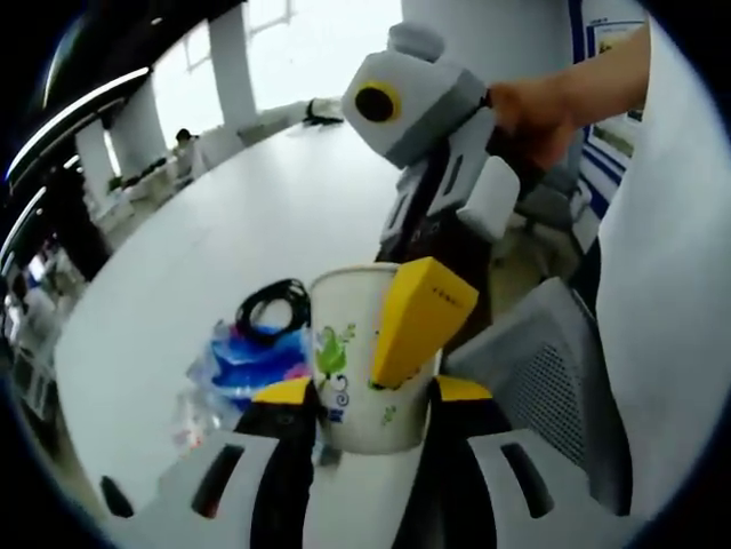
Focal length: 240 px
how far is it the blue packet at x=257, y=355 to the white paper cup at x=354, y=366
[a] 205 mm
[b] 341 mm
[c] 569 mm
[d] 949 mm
[a] 205 mm
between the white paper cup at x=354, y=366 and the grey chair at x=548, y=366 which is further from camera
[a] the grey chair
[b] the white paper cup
[a] the grey chair
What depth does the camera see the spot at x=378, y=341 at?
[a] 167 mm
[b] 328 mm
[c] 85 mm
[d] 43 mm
[c] 85 mm
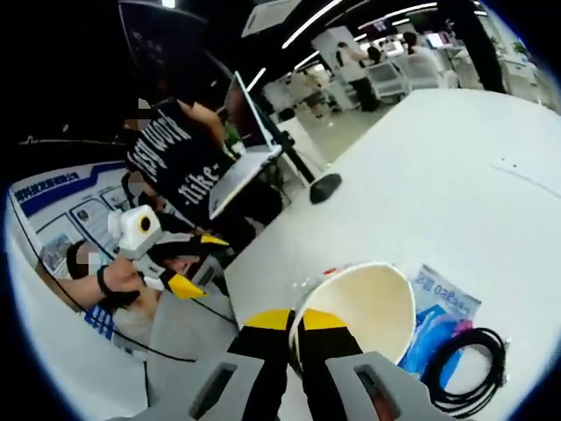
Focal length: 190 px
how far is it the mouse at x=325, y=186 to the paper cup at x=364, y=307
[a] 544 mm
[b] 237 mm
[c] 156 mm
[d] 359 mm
[d] 359 mm
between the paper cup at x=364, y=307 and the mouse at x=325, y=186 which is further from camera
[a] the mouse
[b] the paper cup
[a] the mouse
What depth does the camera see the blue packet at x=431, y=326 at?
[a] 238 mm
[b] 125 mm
[b] 125 mm
